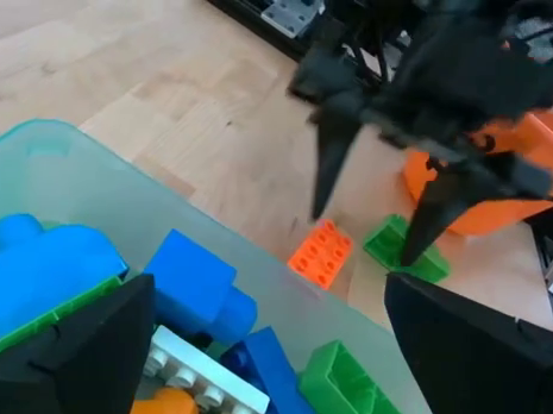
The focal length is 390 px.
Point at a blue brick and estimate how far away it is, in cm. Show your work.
Location: (201, 305)
Opposite edges: (149, 261), (250, 329)
Apparent size = sqrt((250 - 149)^2 + (329 - 261)^2) = 122 px
True size: about 6.0 cm
Distance = focal length * true size / apparent size = 390 * 6.0 / 122 = 19.2 cm
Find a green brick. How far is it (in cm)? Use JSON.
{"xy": [384, 242], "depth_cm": 32.2}
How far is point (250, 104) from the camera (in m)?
0.382
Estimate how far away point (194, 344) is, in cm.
19.3
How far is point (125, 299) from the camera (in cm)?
8.7
